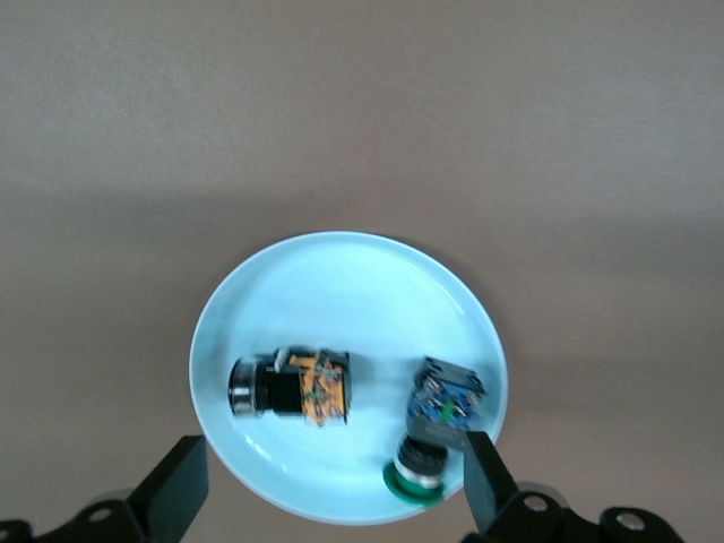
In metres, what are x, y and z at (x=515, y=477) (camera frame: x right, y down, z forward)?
(0.096, 0.129, 0.278)

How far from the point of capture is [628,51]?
0.22 m

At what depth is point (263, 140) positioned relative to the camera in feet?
0.80

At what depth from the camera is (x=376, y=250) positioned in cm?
24.8

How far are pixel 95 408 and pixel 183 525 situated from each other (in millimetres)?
208

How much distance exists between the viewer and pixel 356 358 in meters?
0.27

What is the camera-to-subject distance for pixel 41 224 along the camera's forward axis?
26.8 cm

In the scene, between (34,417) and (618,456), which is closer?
(618,456)

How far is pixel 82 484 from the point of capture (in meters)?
0.31

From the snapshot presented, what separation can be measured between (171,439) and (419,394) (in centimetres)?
17.6

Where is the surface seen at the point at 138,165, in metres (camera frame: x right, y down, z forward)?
(-0.133, -0.065, 0.254)

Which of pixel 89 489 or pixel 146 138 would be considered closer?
pixel 146 138

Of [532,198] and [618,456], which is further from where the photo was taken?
[618,456]

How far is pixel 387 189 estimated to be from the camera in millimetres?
244

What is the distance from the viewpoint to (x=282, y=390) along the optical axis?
24.6 centimetres

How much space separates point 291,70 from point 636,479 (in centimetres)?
31.8

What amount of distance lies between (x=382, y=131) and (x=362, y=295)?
0.304 feet
